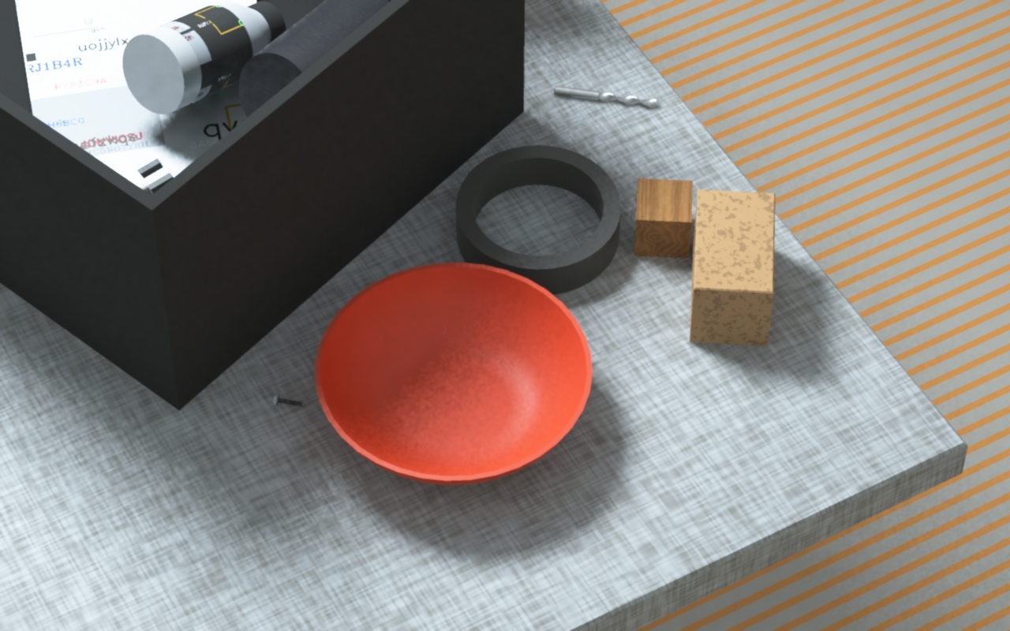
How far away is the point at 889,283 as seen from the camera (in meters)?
2.555

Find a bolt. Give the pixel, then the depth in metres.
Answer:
(286, 401), 1.670 metres

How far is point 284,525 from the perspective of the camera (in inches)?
63.84

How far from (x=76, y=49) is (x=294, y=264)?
23.0cm

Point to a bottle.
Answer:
(197, 53)

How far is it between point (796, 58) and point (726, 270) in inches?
42.56

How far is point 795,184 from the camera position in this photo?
8.616 feet

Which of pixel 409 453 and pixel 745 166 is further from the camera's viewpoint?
pixel 745 166

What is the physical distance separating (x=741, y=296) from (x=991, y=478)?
2.674 feet

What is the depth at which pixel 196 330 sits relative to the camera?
163.9cm

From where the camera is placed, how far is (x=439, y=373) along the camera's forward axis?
1683 millimetres

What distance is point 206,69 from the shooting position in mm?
1734

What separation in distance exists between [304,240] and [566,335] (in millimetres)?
157

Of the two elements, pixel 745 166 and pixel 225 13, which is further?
pixel 745 166

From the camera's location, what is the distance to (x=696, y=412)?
1.671 m

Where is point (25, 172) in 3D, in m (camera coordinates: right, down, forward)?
(-0.259, -0.077, 1.614)

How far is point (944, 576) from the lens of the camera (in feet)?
7.757

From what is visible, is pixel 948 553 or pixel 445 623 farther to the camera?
pixel 948 553

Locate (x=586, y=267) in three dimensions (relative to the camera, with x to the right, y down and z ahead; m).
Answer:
(0.047, -0.027, 1.718)
